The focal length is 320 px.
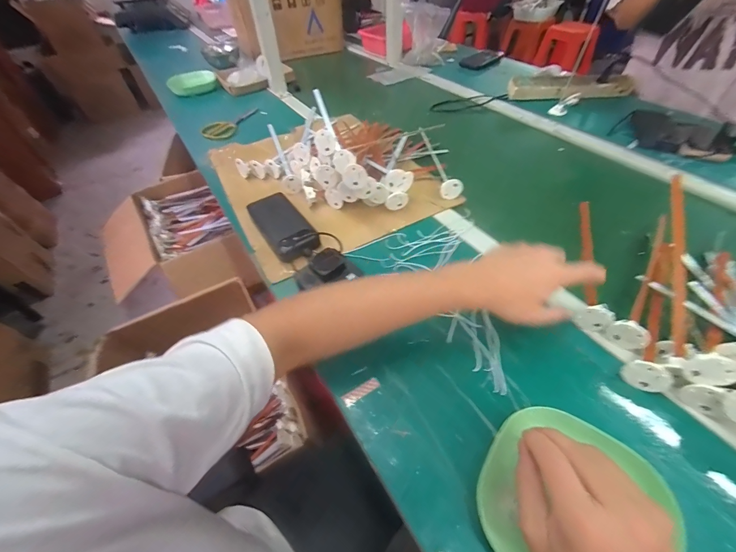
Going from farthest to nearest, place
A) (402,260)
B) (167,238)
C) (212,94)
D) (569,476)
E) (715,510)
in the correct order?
(167,238) → (212,94) → (402,260) → (715,510) → (569,476)

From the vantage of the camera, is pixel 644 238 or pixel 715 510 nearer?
pixel 715 510

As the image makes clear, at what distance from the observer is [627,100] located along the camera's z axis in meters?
0.91

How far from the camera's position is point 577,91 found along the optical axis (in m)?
0.86

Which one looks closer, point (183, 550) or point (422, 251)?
point (183, 550)

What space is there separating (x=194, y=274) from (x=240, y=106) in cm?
65.1

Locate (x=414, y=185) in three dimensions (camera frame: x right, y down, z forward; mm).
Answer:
(93, -182, 633)

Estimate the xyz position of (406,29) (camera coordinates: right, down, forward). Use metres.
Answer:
(0.135, -0.873, 1.119)

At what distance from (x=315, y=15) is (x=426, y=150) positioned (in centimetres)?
97.1

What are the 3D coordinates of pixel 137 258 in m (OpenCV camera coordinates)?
(-0.858, -0.066, 1.179)

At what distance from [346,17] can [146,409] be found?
1.79 m

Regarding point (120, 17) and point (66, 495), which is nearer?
point (66, 495)

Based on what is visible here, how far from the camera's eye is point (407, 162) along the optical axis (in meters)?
0.68

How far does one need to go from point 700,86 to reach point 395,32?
905 mm

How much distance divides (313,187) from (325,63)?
109.0 centimetres

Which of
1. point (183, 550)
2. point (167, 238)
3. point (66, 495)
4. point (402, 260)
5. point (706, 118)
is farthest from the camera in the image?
point (167, 238)

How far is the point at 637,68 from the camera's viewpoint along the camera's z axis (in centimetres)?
93.1

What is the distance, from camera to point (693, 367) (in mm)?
314

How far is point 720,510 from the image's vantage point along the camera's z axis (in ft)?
0.92

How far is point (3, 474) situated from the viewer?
0.15m

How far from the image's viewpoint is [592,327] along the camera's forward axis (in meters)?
0.40

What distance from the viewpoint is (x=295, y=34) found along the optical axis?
1.25 metres

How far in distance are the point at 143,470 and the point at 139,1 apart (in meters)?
2.43
